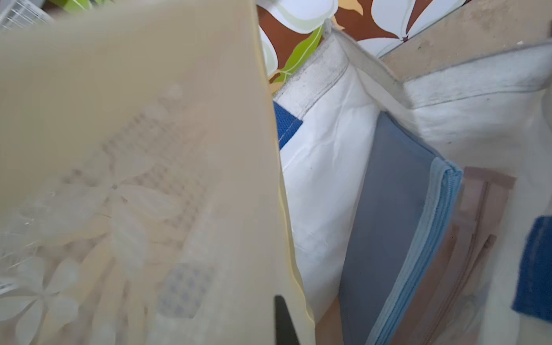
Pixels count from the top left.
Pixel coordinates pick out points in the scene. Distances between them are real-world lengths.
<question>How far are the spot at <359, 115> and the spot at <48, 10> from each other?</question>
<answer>38.6cm</answer>
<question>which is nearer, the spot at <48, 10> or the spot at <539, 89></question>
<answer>the spot at <539, 89></answer>
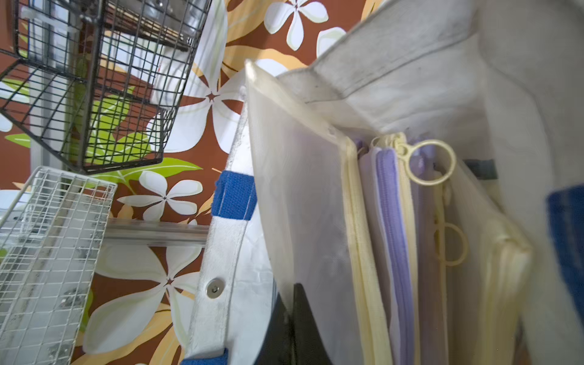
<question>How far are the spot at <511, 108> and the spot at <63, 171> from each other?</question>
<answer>44.3cm</answer>
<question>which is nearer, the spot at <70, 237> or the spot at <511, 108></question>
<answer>the spot at <511, 108></answer>
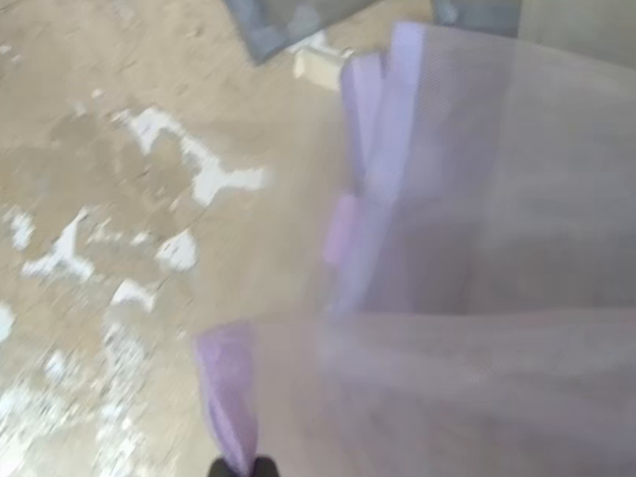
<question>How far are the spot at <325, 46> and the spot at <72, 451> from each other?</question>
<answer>17.5cm</answer>
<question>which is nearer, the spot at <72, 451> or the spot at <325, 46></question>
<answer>the spot at <72, 451></answer>
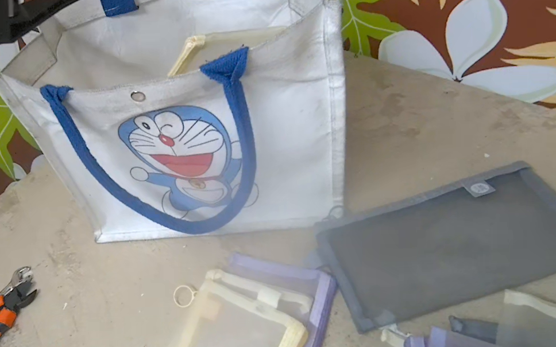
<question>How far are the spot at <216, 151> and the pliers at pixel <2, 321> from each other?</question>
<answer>33.2cm</answer>
